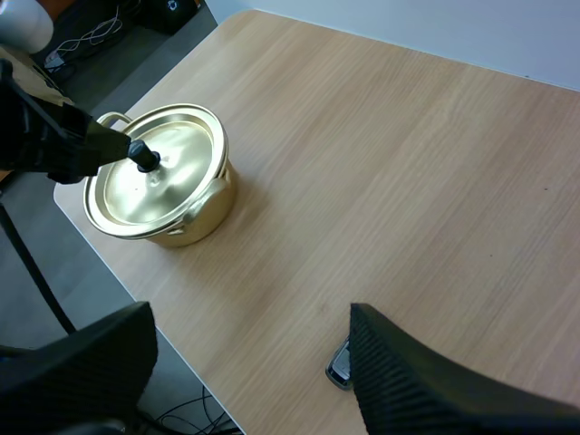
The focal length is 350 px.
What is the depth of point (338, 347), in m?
0.302
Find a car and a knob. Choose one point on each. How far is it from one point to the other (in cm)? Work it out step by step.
Car: pixel (339, 367), depth: about 27.7 cm
Knob: pixel (146, 160), depth: about 35.2 cm
Gap across the image: about 25.5 cm
Depth gap = 35.2 - 27.7 = 7.5 cm
Total distance = sqrt(gap across the image^2 + depth gap^2) = sqrt(25.5^2 + 7.5^2) = 26.6 cm
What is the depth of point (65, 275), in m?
1.461
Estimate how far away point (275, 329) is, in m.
0.326
